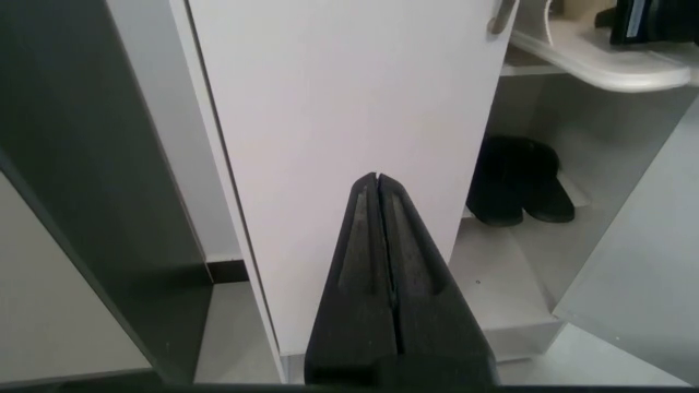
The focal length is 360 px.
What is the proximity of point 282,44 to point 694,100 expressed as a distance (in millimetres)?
390

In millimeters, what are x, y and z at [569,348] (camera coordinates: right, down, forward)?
(428, 283, 682)

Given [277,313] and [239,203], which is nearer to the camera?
[239,203]

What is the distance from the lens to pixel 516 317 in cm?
58.6

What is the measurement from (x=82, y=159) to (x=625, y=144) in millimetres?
621

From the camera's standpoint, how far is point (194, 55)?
0.830 feet

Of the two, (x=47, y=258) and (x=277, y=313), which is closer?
(x=47, y=258)

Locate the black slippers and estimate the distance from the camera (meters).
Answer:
(522, 179), 0.506 meters

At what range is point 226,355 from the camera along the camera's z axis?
678 mm

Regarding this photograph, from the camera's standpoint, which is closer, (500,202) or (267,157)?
(267,157)

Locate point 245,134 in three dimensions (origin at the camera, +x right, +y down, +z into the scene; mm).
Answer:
(-86, -56, 298)

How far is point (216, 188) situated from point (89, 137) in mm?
269

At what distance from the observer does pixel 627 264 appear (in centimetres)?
45.9

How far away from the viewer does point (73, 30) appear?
0.385 metres

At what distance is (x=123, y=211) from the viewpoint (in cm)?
45.9

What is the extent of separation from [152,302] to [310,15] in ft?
1.526

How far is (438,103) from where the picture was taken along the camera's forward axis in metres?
0.299

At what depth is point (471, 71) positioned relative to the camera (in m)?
0.284
